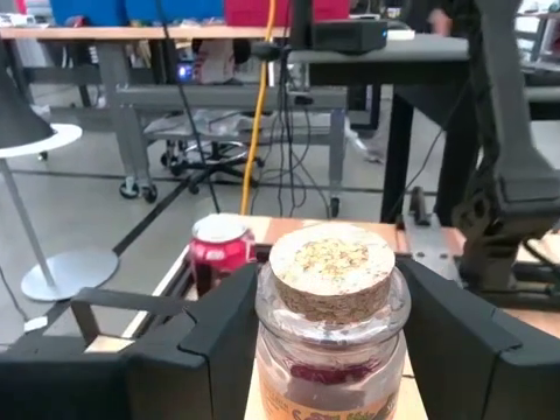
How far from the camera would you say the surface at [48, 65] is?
Approximately 294.6 centimetres
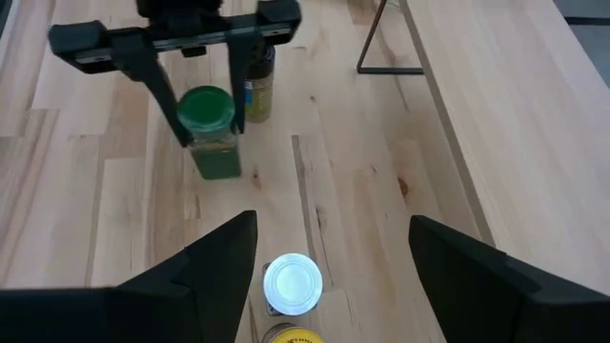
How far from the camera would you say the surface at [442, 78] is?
Approximately 28.8 centimetres
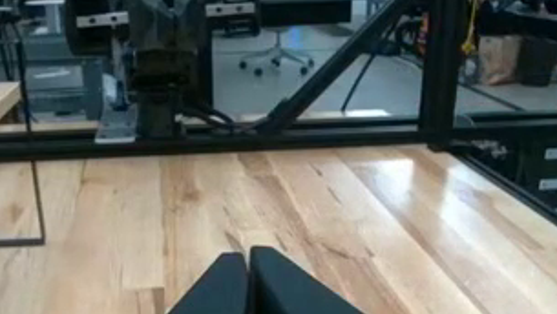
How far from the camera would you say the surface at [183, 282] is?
Approximately 48.6 centimetres
